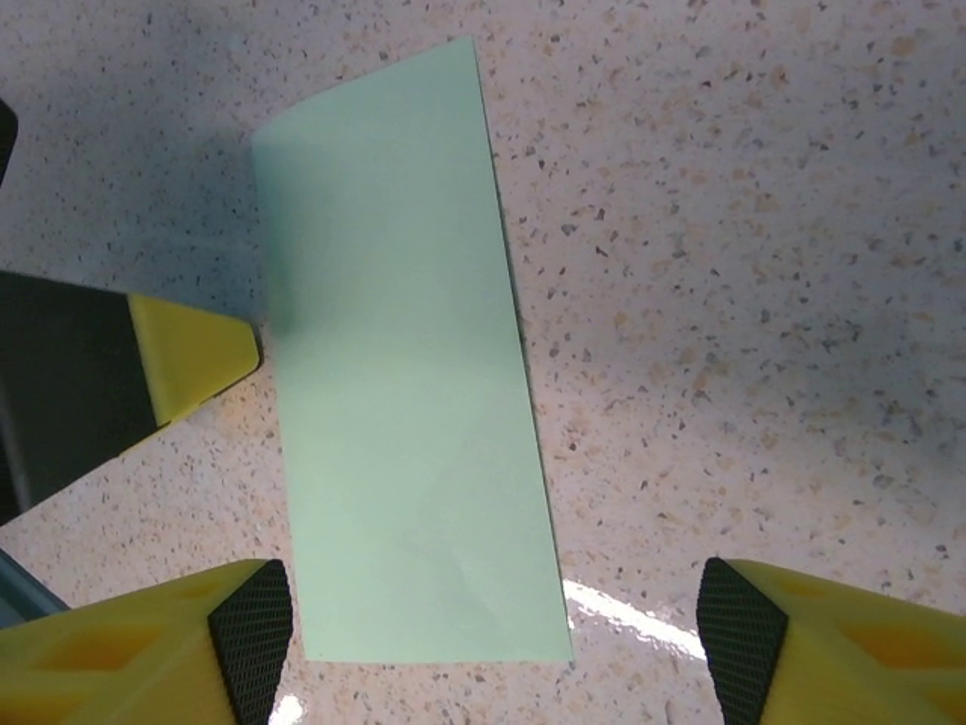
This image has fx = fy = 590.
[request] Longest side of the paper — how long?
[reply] 19.9 centimeters.
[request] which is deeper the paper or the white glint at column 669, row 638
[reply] The paper.
